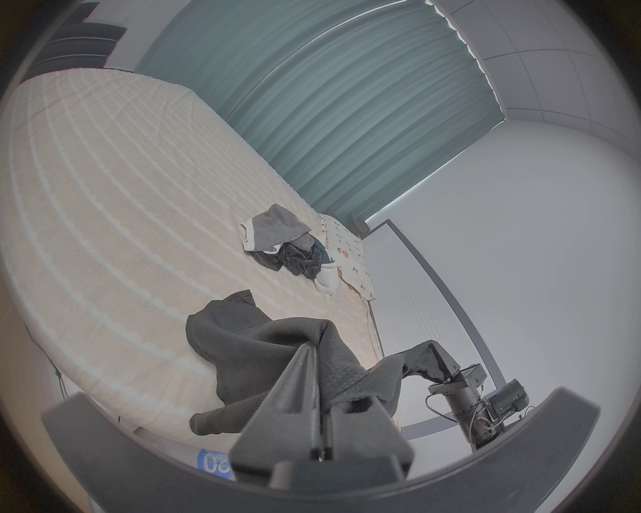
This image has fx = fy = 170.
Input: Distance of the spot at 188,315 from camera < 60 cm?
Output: yes
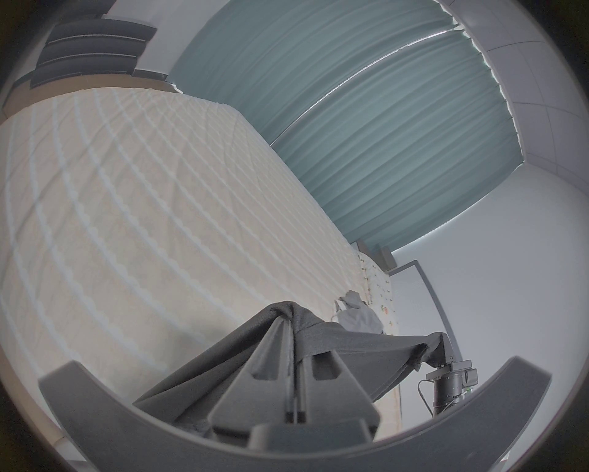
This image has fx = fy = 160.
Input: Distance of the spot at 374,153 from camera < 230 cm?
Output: yes
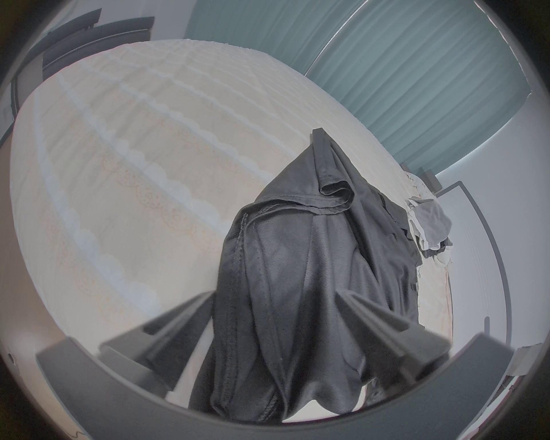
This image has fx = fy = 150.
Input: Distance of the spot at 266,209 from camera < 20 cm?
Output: yes
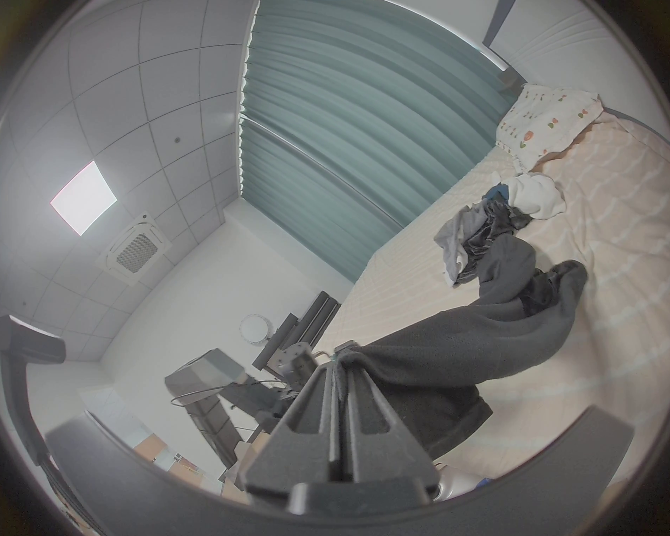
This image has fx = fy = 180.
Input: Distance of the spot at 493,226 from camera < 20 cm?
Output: no
